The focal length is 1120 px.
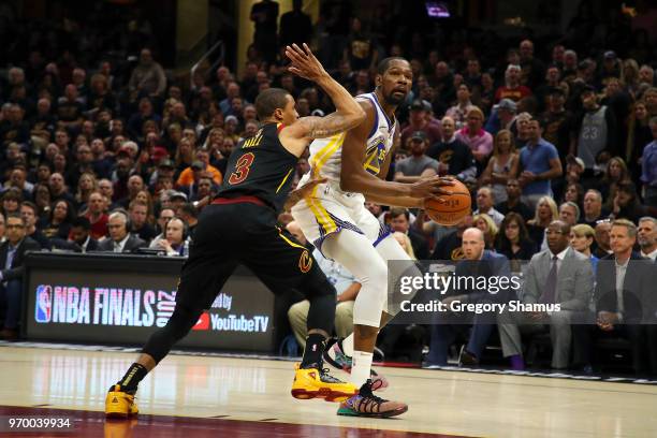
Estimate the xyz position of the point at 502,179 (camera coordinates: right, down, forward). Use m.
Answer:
(2.07, -0.46, 13.24)

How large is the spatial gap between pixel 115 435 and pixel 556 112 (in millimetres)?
10131

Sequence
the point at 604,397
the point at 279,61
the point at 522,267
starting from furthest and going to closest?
the point at 279,61 > the point at 522,267 > the point at 604,397

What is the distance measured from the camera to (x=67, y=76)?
20.9m

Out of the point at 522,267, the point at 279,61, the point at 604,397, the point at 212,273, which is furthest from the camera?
the point at 279,61

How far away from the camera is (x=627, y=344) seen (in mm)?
10227

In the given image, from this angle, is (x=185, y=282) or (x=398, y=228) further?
(x=398, y=228)

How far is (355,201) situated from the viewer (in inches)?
286

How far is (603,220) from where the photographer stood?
1109 cm

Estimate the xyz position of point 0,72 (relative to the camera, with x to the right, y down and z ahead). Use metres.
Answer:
(-6.27, -2.80, 21.34)

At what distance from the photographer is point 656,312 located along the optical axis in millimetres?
9906

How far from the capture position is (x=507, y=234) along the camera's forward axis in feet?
37.4

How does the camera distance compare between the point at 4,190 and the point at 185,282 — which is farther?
the point at 4,190

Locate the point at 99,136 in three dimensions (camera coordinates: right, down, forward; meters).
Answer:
(-3.74, -1.34, 18.25)

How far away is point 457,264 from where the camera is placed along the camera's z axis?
1077 centimetres

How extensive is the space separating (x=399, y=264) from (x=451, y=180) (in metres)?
1.56

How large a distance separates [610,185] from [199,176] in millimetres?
5343

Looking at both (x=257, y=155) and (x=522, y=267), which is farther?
(x=522, y=267)

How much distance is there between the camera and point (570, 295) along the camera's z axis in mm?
10297

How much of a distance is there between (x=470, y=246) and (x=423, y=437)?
16.3 ft

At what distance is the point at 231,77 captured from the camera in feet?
61.9

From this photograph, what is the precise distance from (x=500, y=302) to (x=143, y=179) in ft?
23.8

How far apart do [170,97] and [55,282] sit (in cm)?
764
